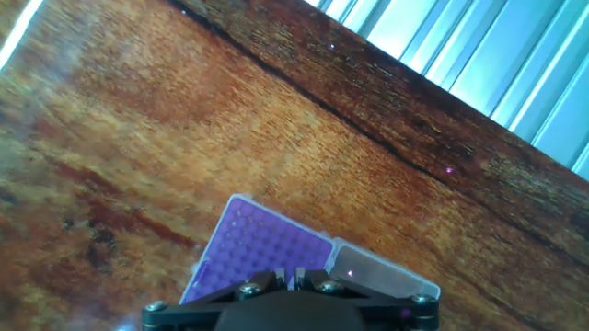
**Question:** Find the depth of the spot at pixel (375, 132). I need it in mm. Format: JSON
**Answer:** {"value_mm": 289}

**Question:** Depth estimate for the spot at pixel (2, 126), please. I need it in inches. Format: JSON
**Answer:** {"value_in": 11.1}

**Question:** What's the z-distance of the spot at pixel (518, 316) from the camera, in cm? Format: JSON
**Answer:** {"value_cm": 28.9}

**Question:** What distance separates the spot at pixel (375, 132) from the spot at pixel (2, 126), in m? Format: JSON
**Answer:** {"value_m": 0.255}

